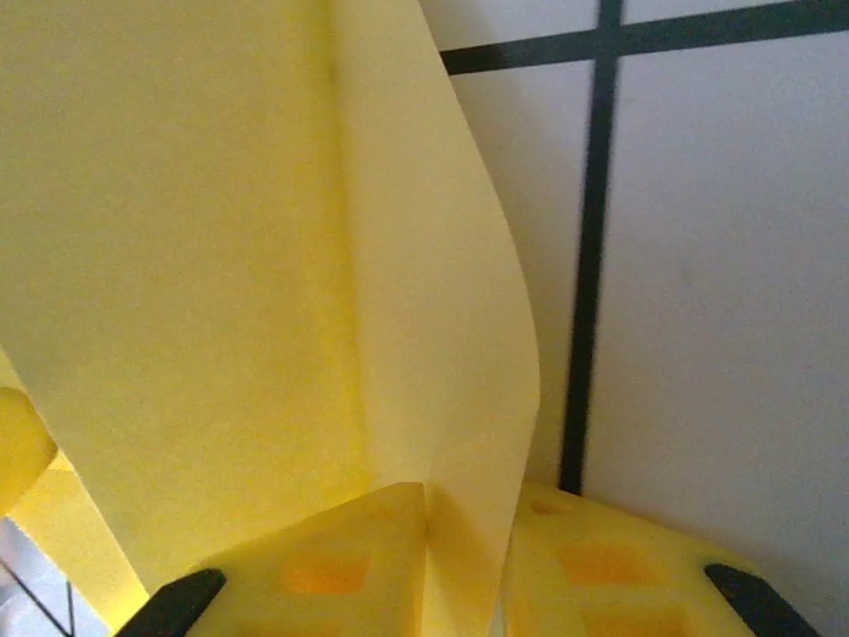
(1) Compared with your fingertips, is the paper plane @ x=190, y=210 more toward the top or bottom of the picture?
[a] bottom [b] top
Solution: [b]
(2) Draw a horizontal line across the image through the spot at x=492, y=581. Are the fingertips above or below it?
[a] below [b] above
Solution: [b]
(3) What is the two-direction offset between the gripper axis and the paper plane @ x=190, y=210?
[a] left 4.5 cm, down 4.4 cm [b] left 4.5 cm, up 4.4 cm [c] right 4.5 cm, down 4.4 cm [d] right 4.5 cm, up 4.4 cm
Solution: [b]
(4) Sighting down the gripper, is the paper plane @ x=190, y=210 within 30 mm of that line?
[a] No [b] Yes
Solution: [a]
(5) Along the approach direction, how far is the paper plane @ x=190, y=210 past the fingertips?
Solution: 2.2 cm
